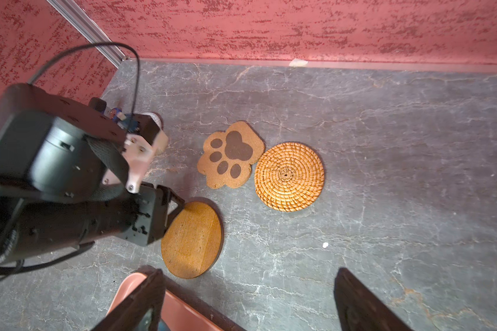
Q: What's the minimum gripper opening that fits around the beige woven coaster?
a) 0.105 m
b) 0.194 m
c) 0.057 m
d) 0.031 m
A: a)
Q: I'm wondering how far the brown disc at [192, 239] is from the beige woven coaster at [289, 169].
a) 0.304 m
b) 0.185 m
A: b)
